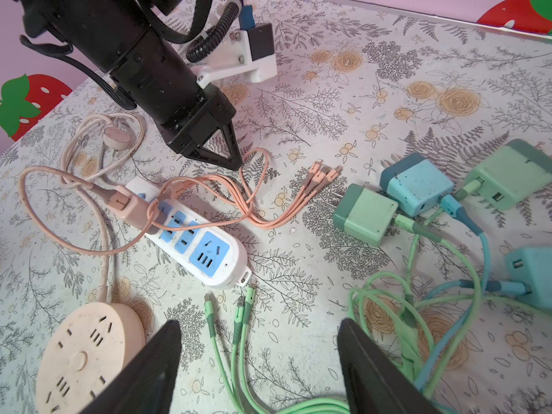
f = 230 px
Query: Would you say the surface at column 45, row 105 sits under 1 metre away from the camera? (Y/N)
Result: Y
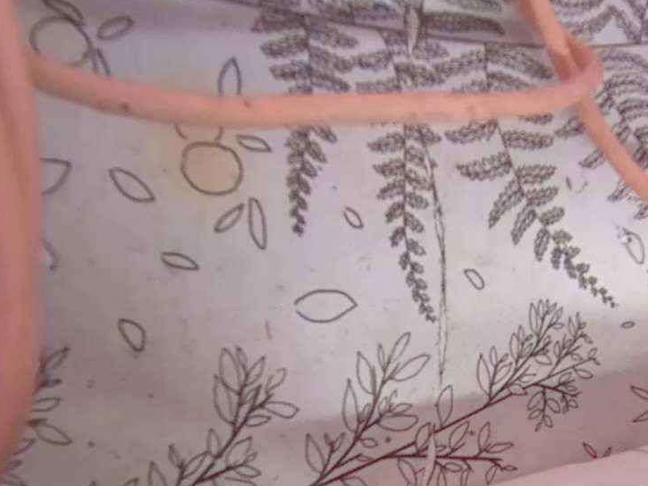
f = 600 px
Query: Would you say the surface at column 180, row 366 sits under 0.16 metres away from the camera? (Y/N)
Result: Y
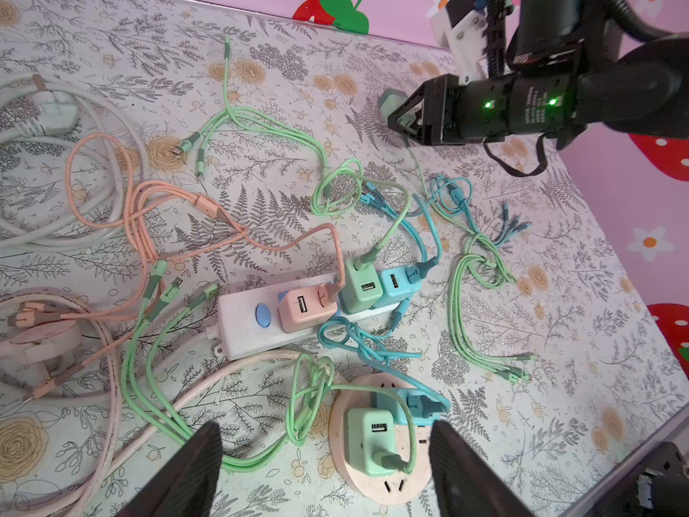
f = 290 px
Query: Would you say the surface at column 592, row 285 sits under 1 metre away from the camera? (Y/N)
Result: Y
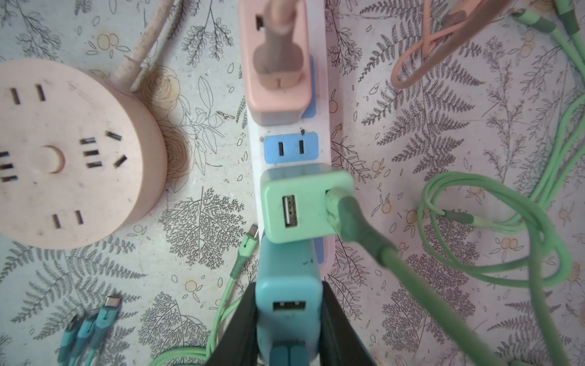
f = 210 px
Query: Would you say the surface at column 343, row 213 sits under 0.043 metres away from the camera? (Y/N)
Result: N
